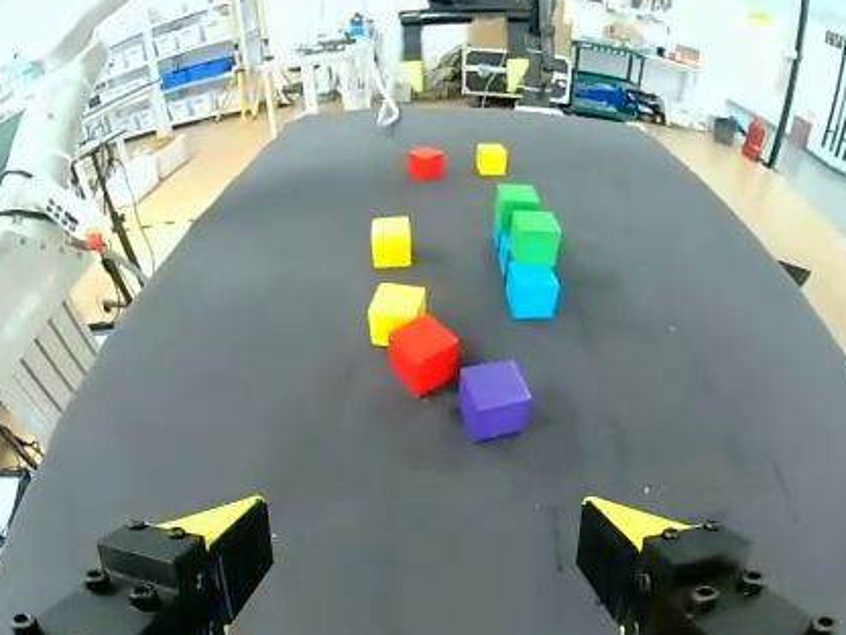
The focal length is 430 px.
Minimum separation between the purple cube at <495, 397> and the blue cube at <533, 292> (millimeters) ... 72
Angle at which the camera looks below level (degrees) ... 42
